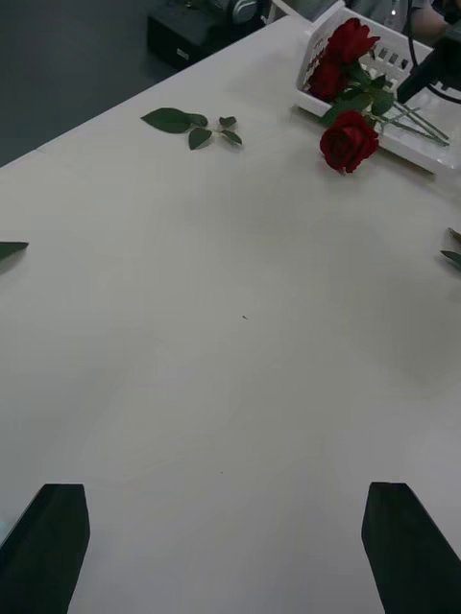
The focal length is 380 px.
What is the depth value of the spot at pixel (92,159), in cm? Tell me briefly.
51.0 cm, roughly.
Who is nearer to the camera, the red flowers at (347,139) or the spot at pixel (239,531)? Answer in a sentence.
The spot at pixel (239,531) is closer.
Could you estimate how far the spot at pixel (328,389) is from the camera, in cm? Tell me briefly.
About 40.4 cm from the camera.
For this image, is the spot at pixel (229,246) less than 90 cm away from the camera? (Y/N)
Y
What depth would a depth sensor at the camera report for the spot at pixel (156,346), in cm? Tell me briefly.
38.4 cm from the camera.
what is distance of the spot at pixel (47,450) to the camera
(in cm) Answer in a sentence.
It's roughly 31.1 cm from the lens.
